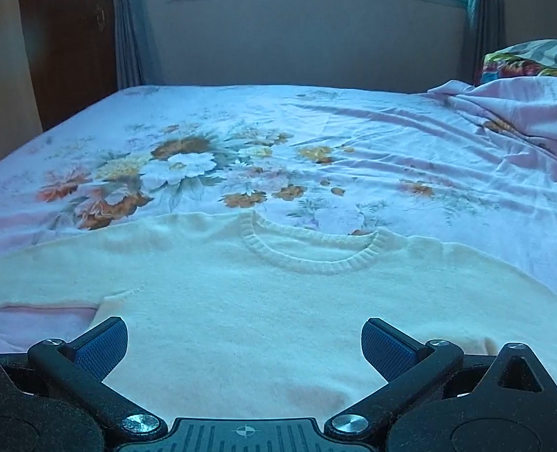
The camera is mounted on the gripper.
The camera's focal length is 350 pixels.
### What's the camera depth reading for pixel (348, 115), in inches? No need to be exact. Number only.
33

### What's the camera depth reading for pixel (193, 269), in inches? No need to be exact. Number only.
15

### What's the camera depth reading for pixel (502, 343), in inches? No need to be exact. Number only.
11

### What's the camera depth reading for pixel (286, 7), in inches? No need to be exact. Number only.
64

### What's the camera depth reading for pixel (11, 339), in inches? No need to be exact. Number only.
11

